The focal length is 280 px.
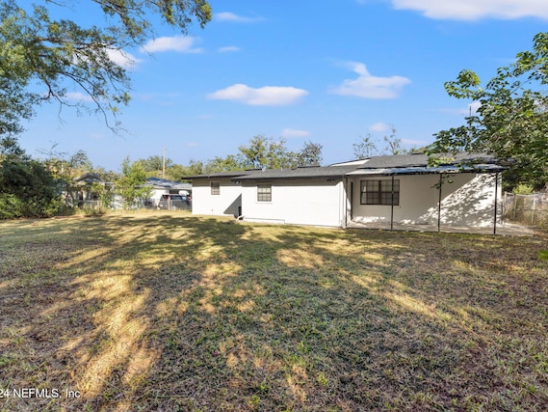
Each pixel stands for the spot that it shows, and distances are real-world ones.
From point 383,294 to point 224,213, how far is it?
1465 centimetres

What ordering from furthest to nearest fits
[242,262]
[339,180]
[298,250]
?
[339,180] > [298,250] > [242,262]

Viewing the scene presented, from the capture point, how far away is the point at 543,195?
11148 mm

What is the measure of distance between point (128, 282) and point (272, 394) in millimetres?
3552

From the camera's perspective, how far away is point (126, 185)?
1995 cm

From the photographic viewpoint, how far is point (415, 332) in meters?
3.01

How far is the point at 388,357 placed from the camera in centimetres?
258

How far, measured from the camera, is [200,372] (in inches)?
94.8

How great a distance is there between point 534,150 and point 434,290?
3511 mm

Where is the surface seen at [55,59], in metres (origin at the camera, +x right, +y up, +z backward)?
(-6.44, 4.32, -8.52)

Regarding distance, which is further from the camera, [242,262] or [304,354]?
[242,262]

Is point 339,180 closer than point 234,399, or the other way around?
point 234,399

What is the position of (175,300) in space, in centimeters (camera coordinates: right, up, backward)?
(-136, -131, -396)

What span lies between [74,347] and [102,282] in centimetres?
217

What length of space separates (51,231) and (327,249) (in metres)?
10.3

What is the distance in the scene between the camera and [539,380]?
2.23 metres

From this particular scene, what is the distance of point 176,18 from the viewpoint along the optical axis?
943 cm

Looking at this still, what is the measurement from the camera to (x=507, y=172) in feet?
28.8

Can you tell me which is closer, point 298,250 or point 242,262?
point 242,262

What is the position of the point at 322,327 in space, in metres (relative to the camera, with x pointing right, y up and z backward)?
(0.55, -1.37, -3.16)

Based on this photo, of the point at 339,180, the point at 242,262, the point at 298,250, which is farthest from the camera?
the point at 339,180

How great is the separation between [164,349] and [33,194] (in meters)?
17.8

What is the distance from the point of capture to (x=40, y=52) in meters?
8.20
